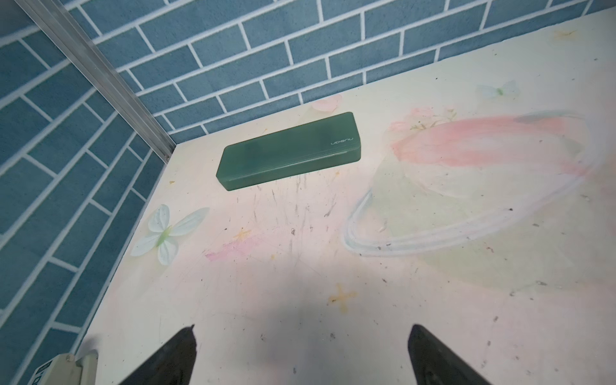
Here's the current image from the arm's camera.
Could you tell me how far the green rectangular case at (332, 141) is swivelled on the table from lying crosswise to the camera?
~2°.
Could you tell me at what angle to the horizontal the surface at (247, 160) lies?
~6°.
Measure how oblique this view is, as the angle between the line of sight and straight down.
~44°.
